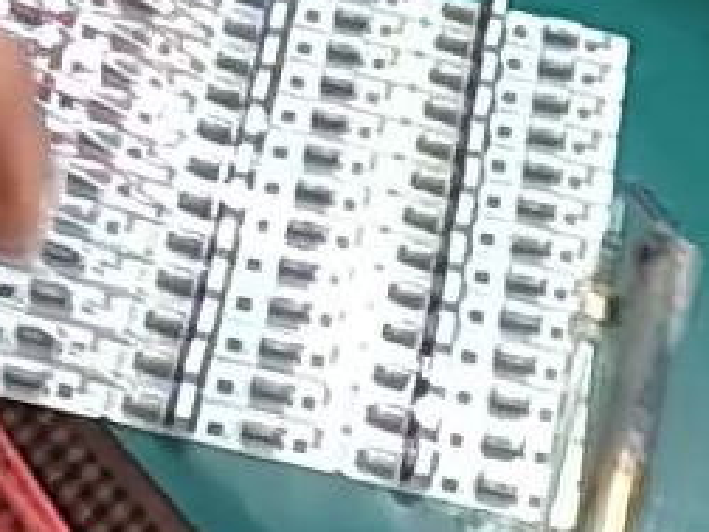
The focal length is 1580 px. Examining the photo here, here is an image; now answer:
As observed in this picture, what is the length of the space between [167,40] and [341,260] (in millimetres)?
103

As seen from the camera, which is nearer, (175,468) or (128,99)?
(175,468)

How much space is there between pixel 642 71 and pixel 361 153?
0.379 ft

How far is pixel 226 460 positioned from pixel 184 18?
0.547 ft

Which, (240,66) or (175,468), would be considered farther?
(240,66)

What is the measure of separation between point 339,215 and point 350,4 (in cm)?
8.9

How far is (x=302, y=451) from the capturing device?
49.7 centimetres

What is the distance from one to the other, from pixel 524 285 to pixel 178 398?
0.12 m

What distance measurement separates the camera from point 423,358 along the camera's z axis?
1.703ft

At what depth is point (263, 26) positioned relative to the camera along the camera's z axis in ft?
1.85

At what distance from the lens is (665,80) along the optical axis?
590 millimetres

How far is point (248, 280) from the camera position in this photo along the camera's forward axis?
1.706ft

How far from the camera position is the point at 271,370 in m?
0.51

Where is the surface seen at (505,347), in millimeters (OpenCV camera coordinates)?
(50, 27, 525)

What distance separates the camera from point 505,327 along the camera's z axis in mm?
528

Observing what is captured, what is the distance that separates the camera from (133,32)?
0.55m

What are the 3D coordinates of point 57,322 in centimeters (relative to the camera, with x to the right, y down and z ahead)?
(-9.5, 1.8, 49.9)

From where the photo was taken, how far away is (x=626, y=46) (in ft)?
1.93

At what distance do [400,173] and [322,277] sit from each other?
5.1cm

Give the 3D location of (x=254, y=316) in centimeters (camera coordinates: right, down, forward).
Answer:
(-3.3, 1.7, 51.4)
